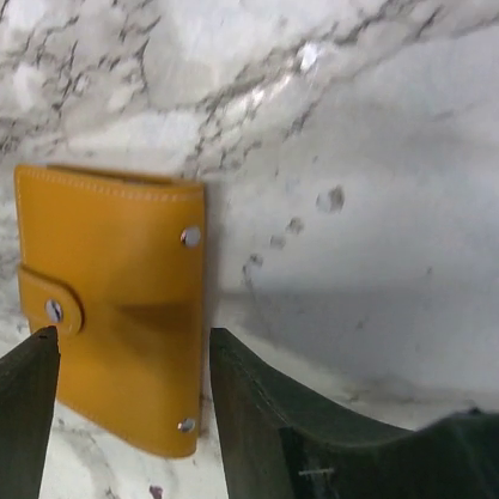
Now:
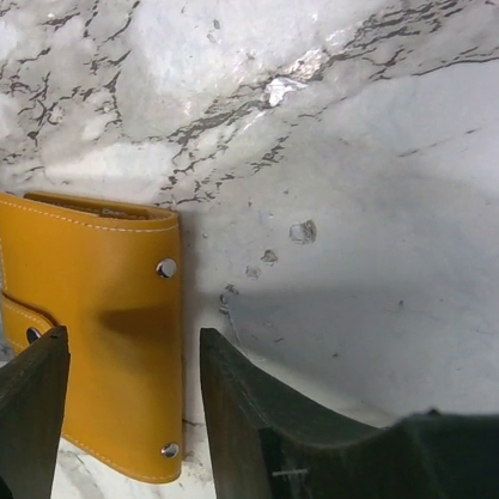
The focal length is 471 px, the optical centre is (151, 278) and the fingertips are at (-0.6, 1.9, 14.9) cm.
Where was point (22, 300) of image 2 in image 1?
[42, 273]
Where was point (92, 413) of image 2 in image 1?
[109, 388]
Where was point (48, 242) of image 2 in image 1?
[70, 212]
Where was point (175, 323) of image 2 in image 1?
[197, 294]
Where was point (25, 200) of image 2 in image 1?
[48, 171]
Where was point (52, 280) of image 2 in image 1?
[72, 251]
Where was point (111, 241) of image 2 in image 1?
[135, 211]
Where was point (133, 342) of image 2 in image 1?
[152, 314]
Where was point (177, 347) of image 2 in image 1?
[198, 319]
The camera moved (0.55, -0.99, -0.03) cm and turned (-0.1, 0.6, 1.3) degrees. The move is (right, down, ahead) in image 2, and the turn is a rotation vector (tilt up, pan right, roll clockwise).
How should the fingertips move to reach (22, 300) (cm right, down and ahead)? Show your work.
Same point in image 1: (42, 273)
Lens distortion: small
Corrected for the turn = (42, 273) rotated by (0.1, -0.6, -1.3) degrees = (37, 275)
Shift in y = 275 - 300 = -25 px
Pixels from centre = 275 - 278 = -3 px
Depth = (focal length * move down - pixels from centre * move ahead) / shift = (471 * (-0.99) - (-3) * (-0.03)) / (-25) = (-466.29 - 0.09) / (-25) = -466.38 / (-25) = 18.7 cm
Right of the camera = (x - centre x) * depth / focal length = (22 - 151) * 18.7 / 471 = -5.1 cm
Down from the camera = (y - centre y) * depth / focal length = (300 - 278) * 18.7 / 471 = 0.9 cm
Offset = (right, down, depth) - fingertips = (-5.1, 0.9, 18.7) - (-0.6, 1.9, 14.9) = (-4.5, -1.0, 3.8) cm
Between the fingers? no
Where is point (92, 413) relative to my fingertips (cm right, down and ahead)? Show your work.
Same point in image 1: (109, 388)
Lens distortion: small
Corrected for the turn = (109, 388) rotated by (0.1, -0.6, -1.3) degrees = (107, 388)
Shift in y = 388 - 413 = -25 px
Pixels from centre = 388 - 278 = 110 px
Depth = (focal length * move down - pixels from centre * move ahead) / shift = (471 * (-0.99) - 110 * (-0.03)) / (-25) = (-466.29 - (-3.3)) / (-25) = -462.99 / (-25) = 18.5 cm
Right of the camera = (x - centre x) * depth / focal length = (92 - 151) * 18.5 / 471 = -2.3 cm
Down from the camera = (y - centre y) * depth / focal length = (413 - 278) * 18.5 / 471 = 5.3 cm
Offset = (right, down, depth) - fingertips = (-2.3, 5.3, 18.5) - (-0.6, 1.9, 14.9) = (-1.7, 3.4, 3.6) cm
Between the fingers? no
